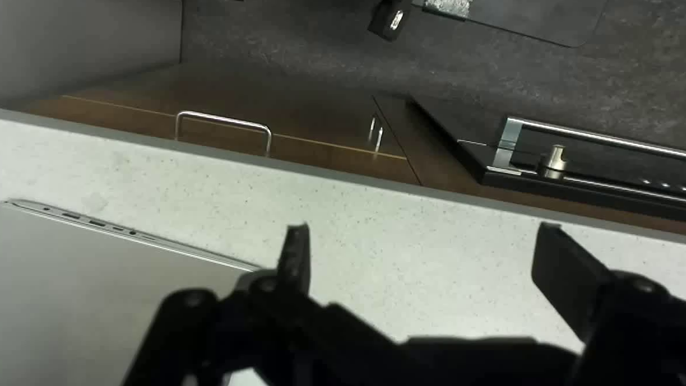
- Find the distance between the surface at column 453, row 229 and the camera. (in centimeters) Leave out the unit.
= 39.5
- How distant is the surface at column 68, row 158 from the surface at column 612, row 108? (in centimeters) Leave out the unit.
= 173.0
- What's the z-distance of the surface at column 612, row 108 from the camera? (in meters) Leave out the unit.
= 1.563
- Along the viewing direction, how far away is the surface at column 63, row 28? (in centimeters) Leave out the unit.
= 80.5
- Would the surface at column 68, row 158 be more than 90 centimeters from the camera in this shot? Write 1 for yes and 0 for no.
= 0
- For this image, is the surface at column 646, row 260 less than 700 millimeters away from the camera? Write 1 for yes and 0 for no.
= 1
